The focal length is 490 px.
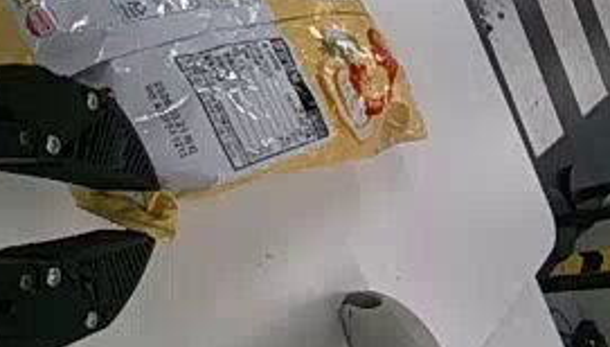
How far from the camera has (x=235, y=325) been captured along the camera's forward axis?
0.908 ft

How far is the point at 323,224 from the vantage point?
34.0cm

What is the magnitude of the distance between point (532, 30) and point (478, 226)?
2.495m

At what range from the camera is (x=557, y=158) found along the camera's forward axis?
2.430 m

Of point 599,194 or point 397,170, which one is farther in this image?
point 599,194

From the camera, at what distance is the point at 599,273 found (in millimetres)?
1361

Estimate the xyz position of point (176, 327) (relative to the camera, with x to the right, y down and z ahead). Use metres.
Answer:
(-0.069, 0.082, 0.256)

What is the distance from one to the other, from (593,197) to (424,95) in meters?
2.372

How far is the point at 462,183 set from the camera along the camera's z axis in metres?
0.461

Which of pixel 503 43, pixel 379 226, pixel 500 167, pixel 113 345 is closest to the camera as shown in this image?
pixel 113 345

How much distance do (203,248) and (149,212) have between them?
0.258 feet

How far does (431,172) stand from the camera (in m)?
0.434

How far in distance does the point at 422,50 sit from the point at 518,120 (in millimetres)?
1997

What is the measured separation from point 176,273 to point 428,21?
1.182 ft

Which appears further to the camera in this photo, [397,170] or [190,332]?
[397,170]

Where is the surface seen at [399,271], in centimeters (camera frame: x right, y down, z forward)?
(7.4, 7.7, 37.8)

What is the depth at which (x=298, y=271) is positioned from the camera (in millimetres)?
316

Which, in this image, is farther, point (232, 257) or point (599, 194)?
point (599, 194)

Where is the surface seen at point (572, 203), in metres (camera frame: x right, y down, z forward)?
(1.319, 0.151, 2.395)

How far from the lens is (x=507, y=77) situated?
7.522 feet

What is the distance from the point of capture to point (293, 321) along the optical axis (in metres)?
0.303

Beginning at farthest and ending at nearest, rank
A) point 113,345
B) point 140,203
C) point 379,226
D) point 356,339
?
point 379,226 > point 356,339 > point 113,345 > point 140,203

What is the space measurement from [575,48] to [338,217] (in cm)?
313.4
